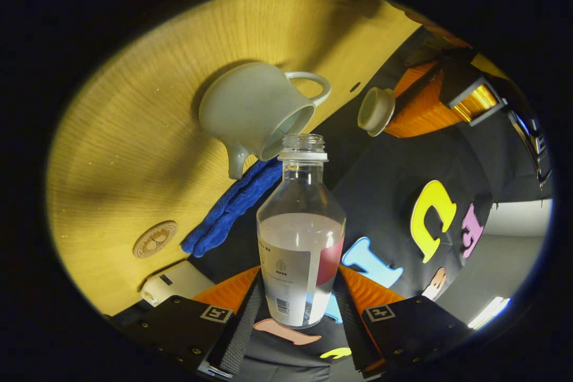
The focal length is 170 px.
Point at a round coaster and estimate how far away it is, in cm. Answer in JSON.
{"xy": [158, 235], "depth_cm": 18.1}
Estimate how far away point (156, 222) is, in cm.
17.0
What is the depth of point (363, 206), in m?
0.479
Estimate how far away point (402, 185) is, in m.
0.492
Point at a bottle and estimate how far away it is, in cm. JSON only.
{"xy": [300, 214], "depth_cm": 8.6}
